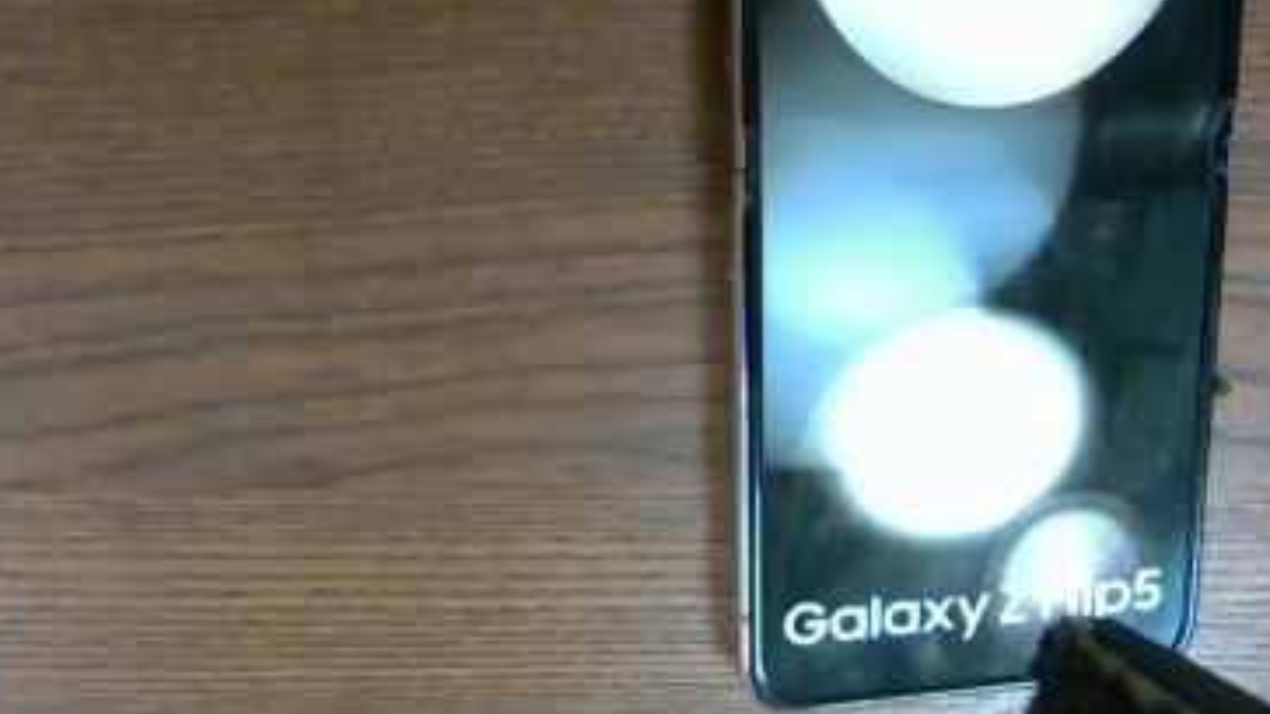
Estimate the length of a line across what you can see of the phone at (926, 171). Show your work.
Physical span ≈ 7.2 cm
Edges: (736, 171), (1226, 171)
Span in the image = 1226 − 736 = 490 px
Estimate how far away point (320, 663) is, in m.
0.169
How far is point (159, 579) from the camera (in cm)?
16.4
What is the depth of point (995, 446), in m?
0.166
